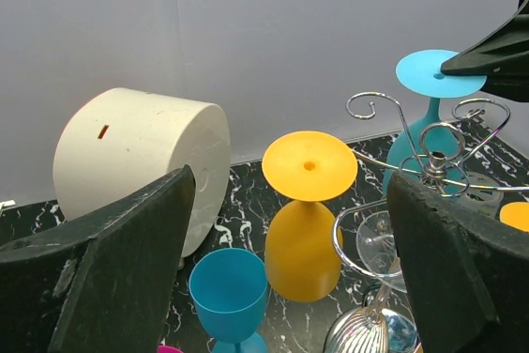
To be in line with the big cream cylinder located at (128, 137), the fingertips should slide 218 millimeters left.
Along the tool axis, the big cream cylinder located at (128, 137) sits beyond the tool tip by 221 millimeters.
